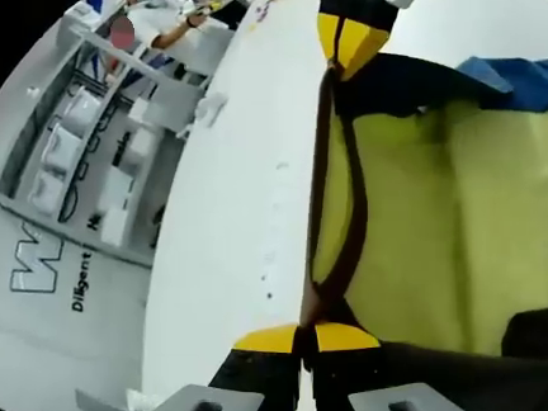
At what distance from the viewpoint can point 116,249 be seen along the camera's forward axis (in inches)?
66.32

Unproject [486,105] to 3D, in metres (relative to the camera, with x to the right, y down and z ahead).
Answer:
(0.229, -0.111, 0.212)

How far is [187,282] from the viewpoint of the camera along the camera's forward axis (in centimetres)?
59.7

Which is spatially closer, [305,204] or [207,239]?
[305,204]

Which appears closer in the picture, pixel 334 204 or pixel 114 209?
pixel 334 204

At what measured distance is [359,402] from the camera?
0.160 ft

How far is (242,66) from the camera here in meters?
0.892

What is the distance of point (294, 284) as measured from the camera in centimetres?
35.6

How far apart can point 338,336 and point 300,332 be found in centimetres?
1.8

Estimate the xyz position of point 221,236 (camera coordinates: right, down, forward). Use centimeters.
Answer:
(-10.9, 6.3, 54.4)

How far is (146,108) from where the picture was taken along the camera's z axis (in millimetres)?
1993

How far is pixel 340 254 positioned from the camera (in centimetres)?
13.6

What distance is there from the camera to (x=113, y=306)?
1959mm

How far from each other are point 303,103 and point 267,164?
14.1 cm

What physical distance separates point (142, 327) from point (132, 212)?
108.6 cm

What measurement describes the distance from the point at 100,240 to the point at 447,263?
2.002 m

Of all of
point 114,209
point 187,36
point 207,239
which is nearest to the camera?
point 207,239

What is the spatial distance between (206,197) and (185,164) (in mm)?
302

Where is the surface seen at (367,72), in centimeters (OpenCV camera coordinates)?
(6.7, -10.0, 17.6)

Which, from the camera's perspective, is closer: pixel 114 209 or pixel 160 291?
pixel 160 291

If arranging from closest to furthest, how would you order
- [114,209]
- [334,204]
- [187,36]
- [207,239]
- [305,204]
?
[334,204] → [305,204] → [207,239] → [187,36] → [114,209]

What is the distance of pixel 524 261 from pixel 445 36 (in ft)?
1.165

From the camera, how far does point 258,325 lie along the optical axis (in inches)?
14.96
